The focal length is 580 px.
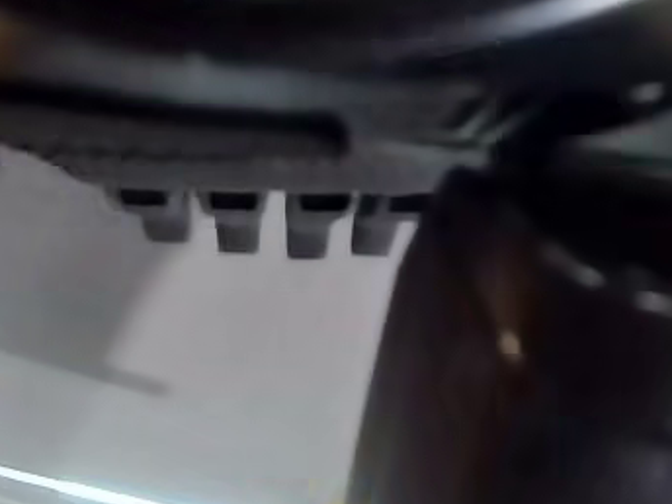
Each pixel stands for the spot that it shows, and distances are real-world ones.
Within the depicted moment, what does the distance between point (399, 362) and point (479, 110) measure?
0.03m

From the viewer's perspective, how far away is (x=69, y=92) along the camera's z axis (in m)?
0.07

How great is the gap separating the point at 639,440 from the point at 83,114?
0.214 feet

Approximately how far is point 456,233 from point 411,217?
0.06m

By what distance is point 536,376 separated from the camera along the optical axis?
0.162ft

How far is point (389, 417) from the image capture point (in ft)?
0.21

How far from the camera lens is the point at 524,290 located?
51 mm

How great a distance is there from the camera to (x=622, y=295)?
1.91 inches

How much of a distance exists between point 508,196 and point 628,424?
0.02 metres

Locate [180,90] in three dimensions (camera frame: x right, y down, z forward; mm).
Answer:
(-18, -18, 66)

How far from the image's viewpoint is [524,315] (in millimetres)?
51

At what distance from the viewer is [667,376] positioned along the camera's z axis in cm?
4.7

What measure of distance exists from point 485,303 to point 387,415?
19 mm

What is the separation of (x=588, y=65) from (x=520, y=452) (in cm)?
3.7

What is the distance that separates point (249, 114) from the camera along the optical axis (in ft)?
0.23

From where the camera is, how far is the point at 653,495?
47 millimetres

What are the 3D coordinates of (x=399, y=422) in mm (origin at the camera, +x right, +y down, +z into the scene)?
(7, 18, 62)

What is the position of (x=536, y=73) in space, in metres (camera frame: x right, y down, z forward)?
(0.020, -0.017, 0.062)
